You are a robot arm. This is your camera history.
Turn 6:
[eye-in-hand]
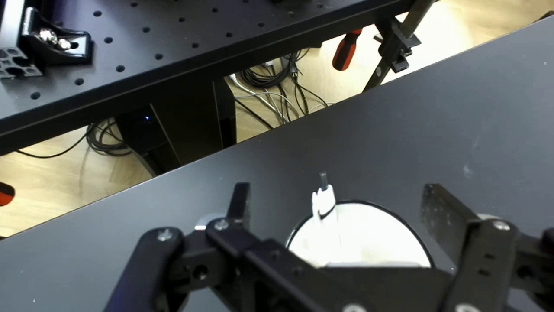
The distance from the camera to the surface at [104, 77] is 0.241 m.
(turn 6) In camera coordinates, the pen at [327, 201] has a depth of 0.188 m.
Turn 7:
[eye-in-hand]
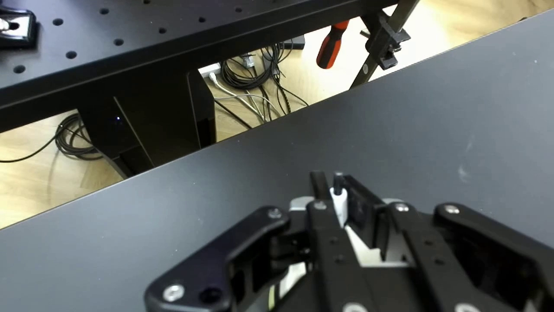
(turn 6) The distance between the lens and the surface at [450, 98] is 0.350 m.
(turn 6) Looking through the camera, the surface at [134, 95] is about 0.261 m away.
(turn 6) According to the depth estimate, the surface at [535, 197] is 0.315 m from the camera.
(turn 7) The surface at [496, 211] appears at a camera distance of 0.287 m.
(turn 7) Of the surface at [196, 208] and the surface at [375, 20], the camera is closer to the surface at [196, 208].
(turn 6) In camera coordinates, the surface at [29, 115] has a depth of 0.229 m.
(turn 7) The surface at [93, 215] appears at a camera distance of 0.235 m.
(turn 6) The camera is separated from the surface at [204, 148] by 0.544 m.
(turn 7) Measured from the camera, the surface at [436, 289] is 0.076 m away.
